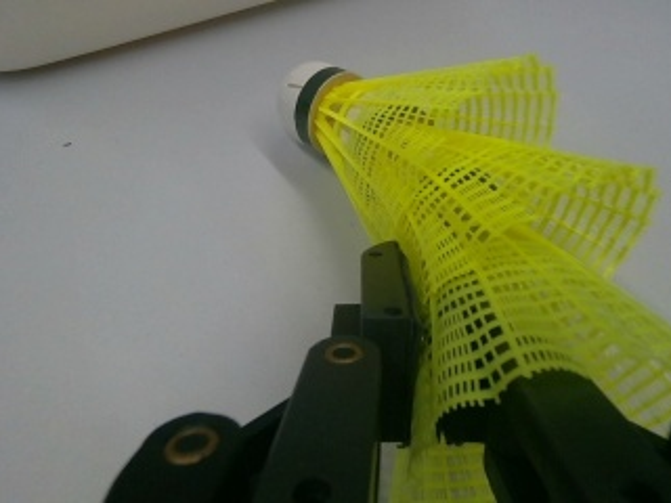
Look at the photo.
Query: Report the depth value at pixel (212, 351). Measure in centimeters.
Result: 11.9cm
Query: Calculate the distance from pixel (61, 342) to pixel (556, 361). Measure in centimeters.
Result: 11.7cm
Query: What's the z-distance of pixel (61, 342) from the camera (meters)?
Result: 0.122m
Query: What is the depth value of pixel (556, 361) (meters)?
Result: 0.066m
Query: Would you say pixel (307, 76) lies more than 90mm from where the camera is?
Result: yes
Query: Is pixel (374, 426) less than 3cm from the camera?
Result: no
